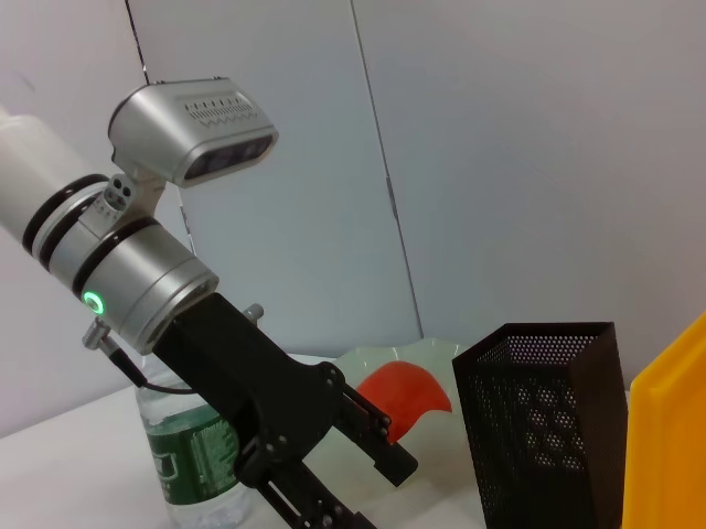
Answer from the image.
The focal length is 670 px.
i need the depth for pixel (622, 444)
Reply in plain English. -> Roughly 0.390 meters from the viewpoint.
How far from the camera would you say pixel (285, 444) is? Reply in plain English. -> Somewhere near 0.328 meters.
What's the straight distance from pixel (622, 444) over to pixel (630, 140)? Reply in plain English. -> Close to 0.261 meters.
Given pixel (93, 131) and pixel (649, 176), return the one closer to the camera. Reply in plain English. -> It looks like pixel (649, 176) is nearer.
